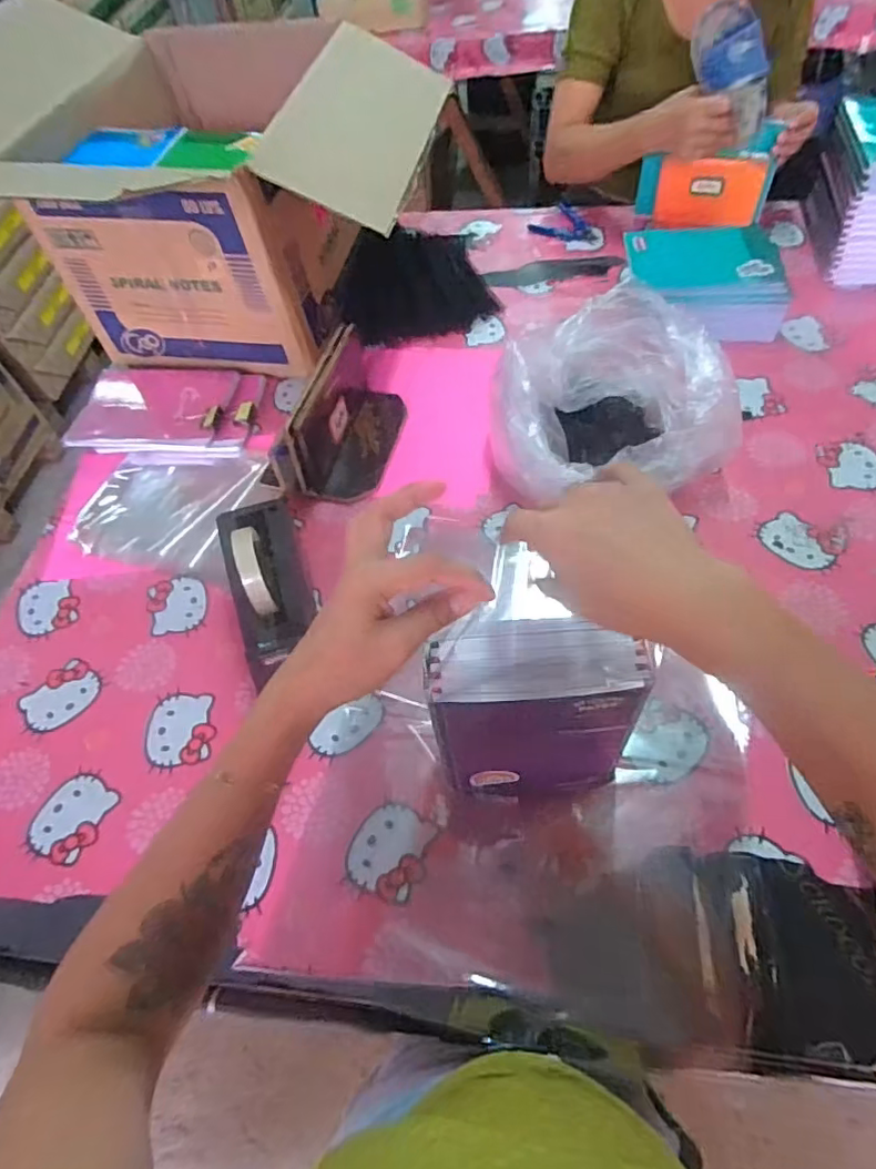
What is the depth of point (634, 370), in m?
0.712
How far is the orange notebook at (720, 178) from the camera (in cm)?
102.4
